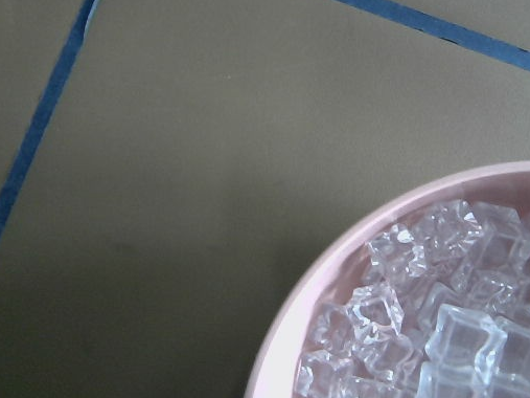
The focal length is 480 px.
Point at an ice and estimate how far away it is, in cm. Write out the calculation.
Pixel: (321, 371)
Edges: (299, 368), (340, 382)
Span in pixels = sqrt((340 - 299)^2 + (382 - 368)^2) = 43 px
Actual span ≈ 1.9 cm
Depth = focal length * actual span / span in pixels = 480 * 1.9 / 43 = 21.2 cm
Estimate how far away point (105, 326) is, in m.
0.259
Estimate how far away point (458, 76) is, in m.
0.261
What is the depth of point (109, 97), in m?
0.265
